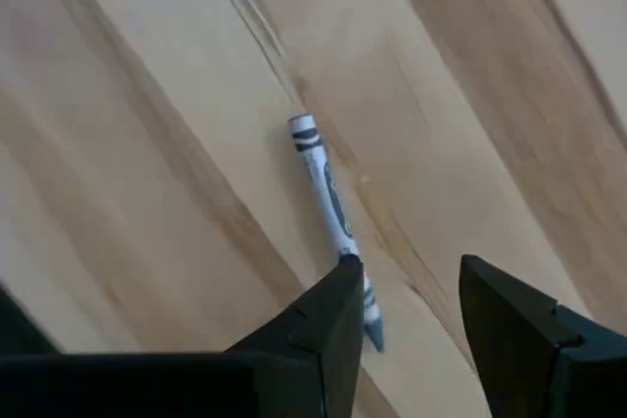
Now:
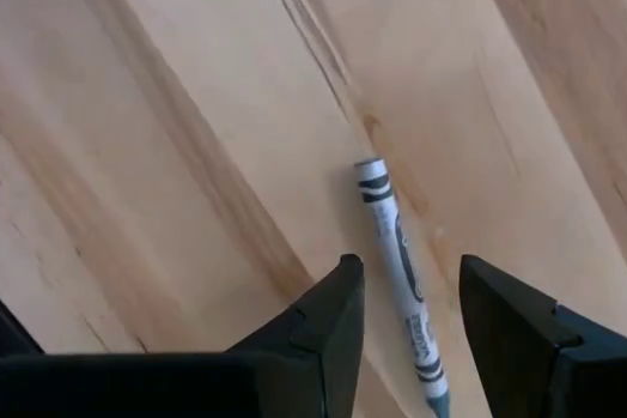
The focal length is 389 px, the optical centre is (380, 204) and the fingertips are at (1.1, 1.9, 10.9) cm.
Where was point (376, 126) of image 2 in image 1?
[306, 88]
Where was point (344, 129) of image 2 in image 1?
[279, 92]
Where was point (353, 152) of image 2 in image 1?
[287, 111]
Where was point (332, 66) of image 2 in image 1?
[268, 42]
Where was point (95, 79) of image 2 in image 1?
[67, 62]
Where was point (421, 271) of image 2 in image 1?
[350, 212]
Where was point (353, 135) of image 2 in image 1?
[287, 97]
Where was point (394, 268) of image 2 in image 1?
[324, 208]
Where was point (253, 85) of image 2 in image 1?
[200, 58]
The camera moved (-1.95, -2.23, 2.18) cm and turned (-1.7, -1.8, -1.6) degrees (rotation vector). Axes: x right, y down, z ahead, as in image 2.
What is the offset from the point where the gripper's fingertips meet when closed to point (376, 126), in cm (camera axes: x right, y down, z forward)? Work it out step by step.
Same point in image 1: (306, 88)
Lens distortion: small
With the camera's turn undone = (306, 88) rotated by (1.7, 1.8, 1.6) degrees = (321, 74)
Disparity in x = 321 - 376 = -55 px
Pixels from centre = 321 - 380 = -59 px
Depth = (focal length * move right - pixels from centre * move ahead) / disparity = (389 * (-1.95) - (-59) * 2.18) / (-55) = (-758.55 - (-128.62)) / (-55) = -629.93 / (-55) = 11.5 cm
Right of the camera = (x - centre x) * depth / focal length = (376 - 380) * 11.5 / 389 = -0.1 cm
Down from the camera = (y - centre y) * depth / focal length = (126 - 204) * 11.5 / 389 = -2.3 cm
Offset = (right, down, depth) - fingertips = (-0.1, -2.3, 11.5) - (1.1, 1.9, 10.9) = (-1.2, -4.2, 0.6) cm
Between the fingers? no
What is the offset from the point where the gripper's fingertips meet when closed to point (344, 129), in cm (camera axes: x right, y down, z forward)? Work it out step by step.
Same point in image 1: (279, 92)
Lens distortion: small
With the camera's turn undone = (279, 92) rotated by (1.7, 1.8, 1.6) degrees = (294, 78)
Disparity in y = 78 - 129 = -51 px
Pixels from centre = 78 - 204 = -126 px
Depth = (focal length * move down - pixels from centre * move ahead) / disparity = (389 * (-2.23) - (-126) * 2.18) / (-51) = (-867.47 - (-274.68)) / (-51) = -592.79 / (-51) = 11.6 cm
Right of the camera = (x - centre x) * depth / focal length = (344 - 380) * 11.6 / 389 = -1.1 cm
Down from the camera = (y - centre y) * depth / focal length = (129 - 204) * 11.6 / 389 = -2.2 cm
Offset = (right, down, depth) - fingertips = (-1.1, -2.2, 11.6) - (1.1, 1.9, 10.9) = (-2.2, -4.1, 0.7) cm
Between the fingers? no
